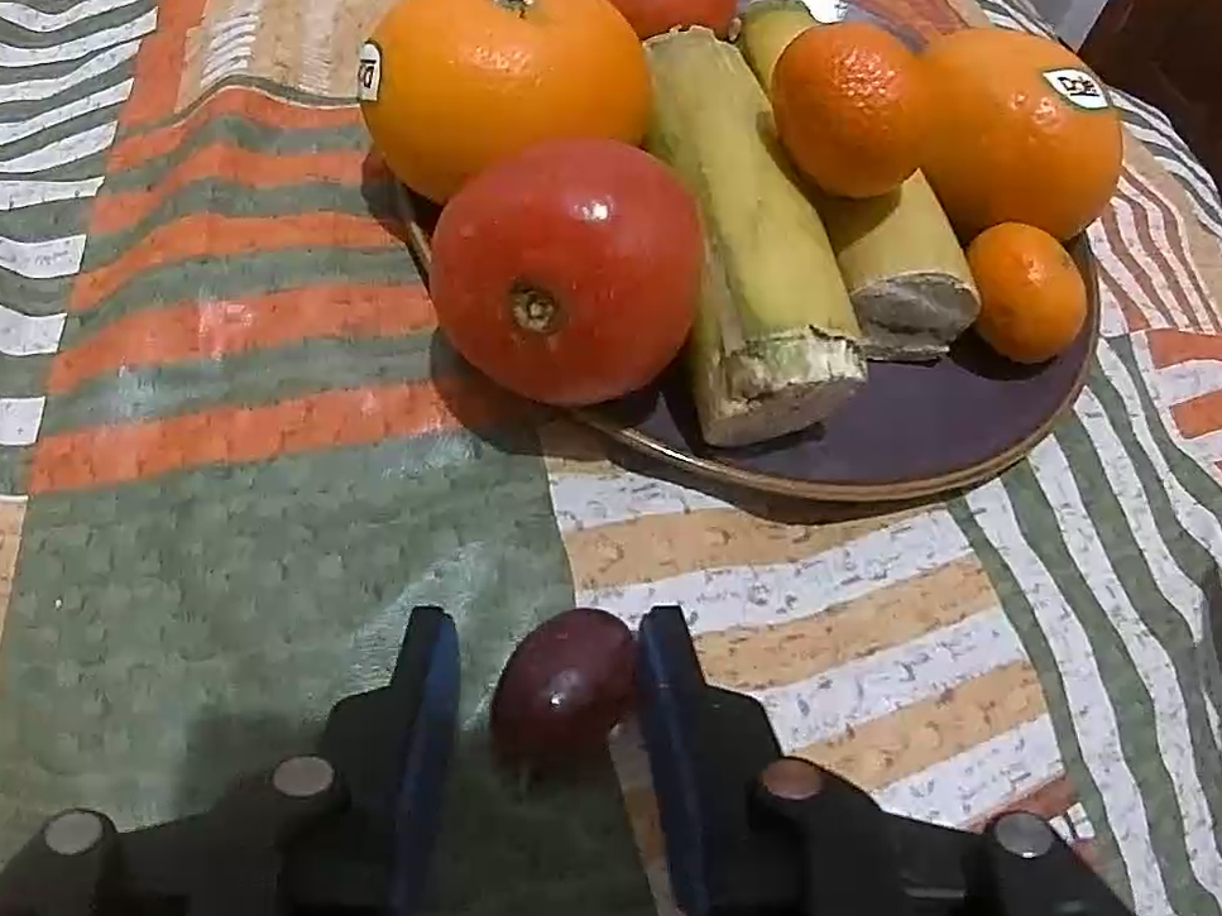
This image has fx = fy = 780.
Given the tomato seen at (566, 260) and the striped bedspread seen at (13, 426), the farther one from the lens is the striped bedspread.
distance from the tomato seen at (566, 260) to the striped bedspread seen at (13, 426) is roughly 12.7 cm
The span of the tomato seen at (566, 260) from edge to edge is 4.4 cm.
